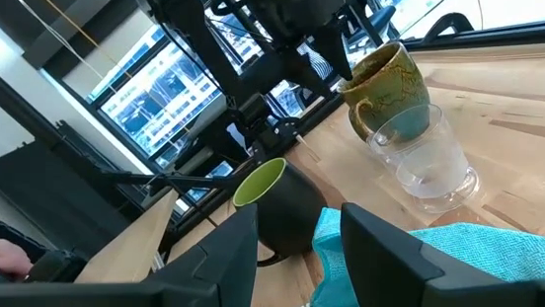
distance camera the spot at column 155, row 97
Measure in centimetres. The spot at column 155, row 97 sits about 355.2 cm away.
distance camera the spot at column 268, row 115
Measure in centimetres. The spot at column 268, row 115 sits about 76.6 cm away.
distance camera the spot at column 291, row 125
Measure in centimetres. The spot at column 291, row 125 sits about 79.8 cm away.
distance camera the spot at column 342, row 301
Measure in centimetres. The spot at column 342, row 301 sits about 27.1 cm away.
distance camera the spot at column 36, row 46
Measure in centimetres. The spot at column 36, row 46 sits about 342.7 cm away.
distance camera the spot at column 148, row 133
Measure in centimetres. The spot at column 148, row 133 sits about 363.0 cm away.
